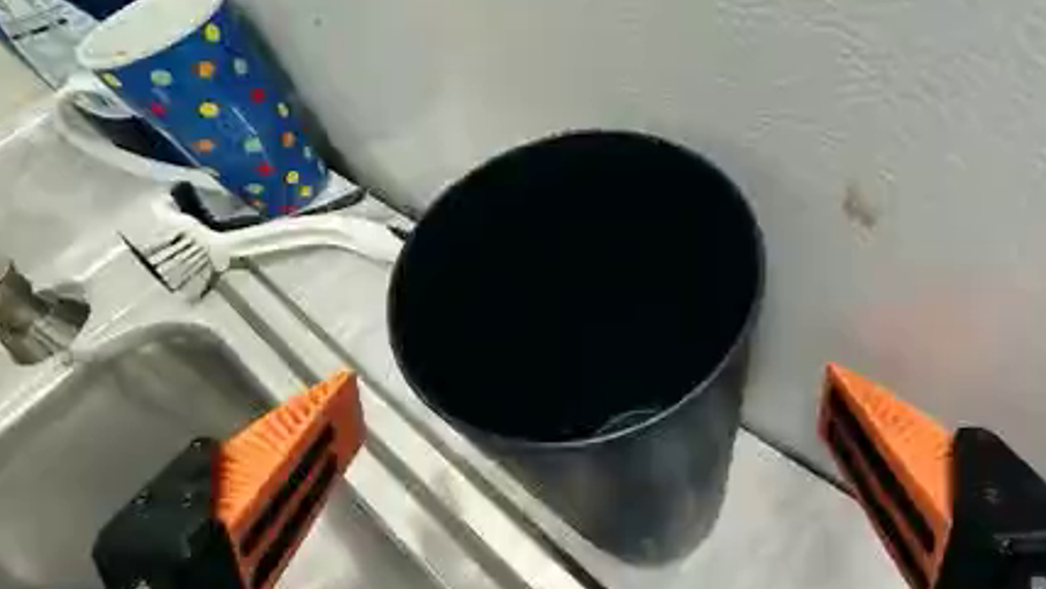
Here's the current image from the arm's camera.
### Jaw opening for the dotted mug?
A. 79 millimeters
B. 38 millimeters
A.

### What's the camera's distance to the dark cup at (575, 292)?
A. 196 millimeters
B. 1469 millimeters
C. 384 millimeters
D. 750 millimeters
A.

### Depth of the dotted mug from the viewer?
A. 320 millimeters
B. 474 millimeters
A.

